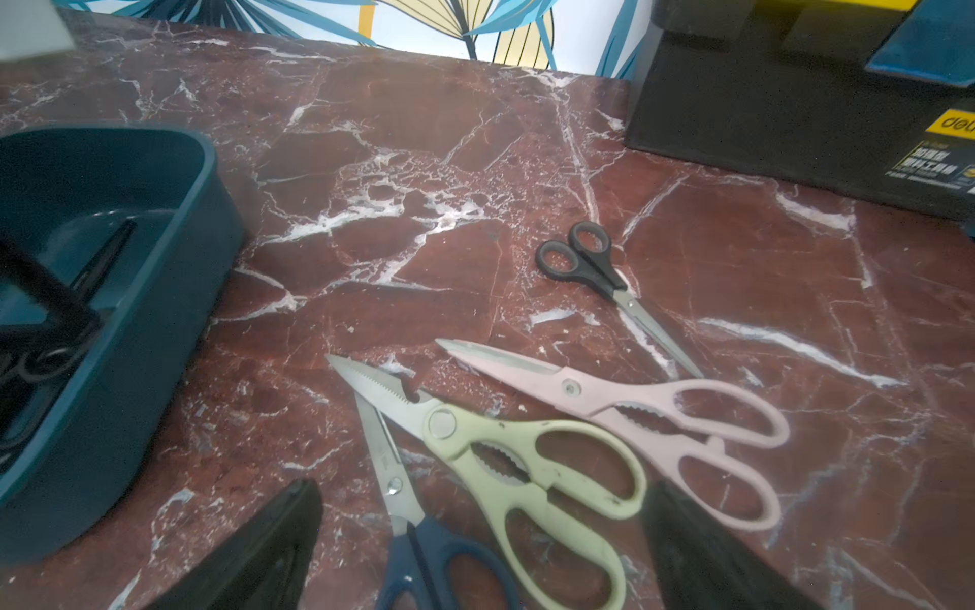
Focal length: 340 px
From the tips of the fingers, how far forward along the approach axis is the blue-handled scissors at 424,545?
36 mm or so.
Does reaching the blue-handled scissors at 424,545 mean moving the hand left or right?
Should be left.
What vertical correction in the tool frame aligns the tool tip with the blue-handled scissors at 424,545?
Shift 85 mm down.
